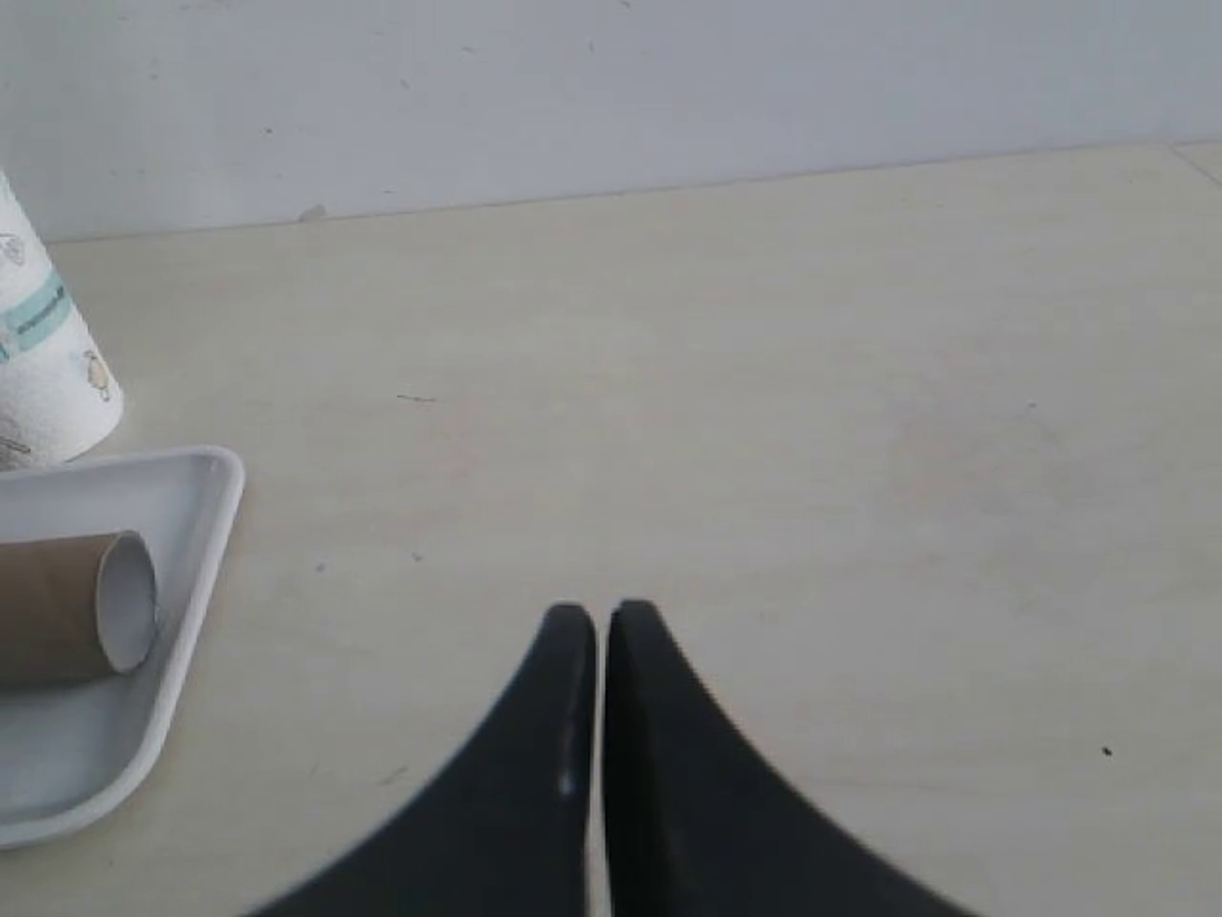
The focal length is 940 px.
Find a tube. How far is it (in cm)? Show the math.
Pixel: (75, 608)
Endpoints: (78, 537), (78, 684)
Size in the image = 684 − 537 = 147 px
True size ≈ 5.1 cm
Distance = focal length × true size ÷ size in the image = 940 × 5.1 ÷ 147 = 32.6 cm
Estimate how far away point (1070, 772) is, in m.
0.277
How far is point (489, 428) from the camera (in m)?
0.445
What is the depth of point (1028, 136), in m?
0.636
